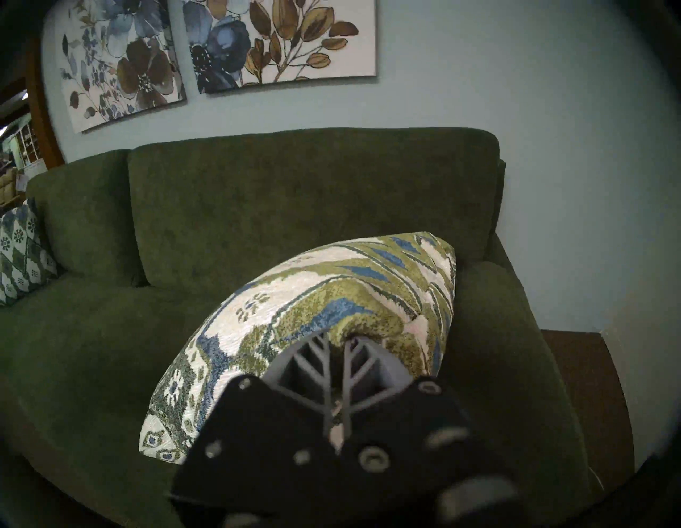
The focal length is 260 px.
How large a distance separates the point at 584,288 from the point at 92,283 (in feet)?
6.577

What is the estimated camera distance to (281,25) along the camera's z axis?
0.644m

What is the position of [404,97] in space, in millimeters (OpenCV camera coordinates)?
(205, -493, 728)

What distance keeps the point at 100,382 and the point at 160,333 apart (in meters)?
0.193

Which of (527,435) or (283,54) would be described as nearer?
(527,435)

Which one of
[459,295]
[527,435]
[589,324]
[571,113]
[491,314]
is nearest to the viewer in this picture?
[527,435]

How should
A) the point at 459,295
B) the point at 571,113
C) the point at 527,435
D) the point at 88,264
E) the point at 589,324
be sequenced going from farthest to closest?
the point at 589,324 → the point at 88,264 → the point at 571,113 → the point at 459,295 → the point at 527,435

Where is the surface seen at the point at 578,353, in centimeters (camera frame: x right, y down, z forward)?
(115.1, 43.3, 101.4)

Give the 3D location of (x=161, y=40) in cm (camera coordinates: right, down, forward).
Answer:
(-61.3, -77.8, 70.5)

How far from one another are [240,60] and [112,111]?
0.706 m

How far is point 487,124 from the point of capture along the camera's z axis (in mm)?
714

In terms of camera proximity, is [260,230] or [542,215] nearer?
[260,230]

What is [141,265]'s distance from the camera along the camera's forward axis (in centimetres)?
80.6

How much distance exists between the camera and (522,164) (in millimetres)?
753

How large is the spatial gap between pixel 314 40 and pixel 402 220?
0.600 meters

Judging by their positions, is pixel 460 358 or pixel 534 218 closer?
pixel 460 358

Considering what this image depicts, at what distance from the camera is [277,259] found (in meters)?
0.623

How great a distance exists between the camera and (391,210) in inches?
20.61

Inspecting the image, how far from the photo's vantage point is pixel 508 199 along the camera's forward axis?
0.831 meters

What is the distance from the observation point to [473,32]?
57.1cm

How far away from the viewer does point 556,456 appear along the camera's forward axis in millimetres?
184

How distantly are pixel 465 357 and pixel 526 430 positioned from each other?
0.113 meters

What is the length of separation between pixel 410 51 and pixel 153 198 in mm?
835
